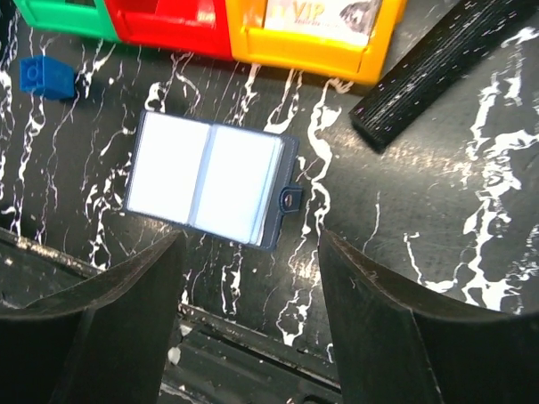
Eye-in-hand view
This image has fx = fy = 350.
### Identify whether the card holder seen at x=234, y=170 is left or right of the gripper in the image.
Left, I think.

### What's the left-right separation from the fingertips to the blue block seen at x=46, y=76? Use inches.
Probably 8.1 in left.

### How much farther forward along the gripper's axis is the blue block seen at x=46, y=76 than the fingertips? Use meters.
Roughly 0.232 m ahead of the tips.

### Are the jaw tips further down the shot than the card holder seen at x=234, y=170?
Yes.

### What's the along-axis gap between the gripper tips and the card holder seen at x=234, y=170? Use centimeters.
13.7 cm forward.

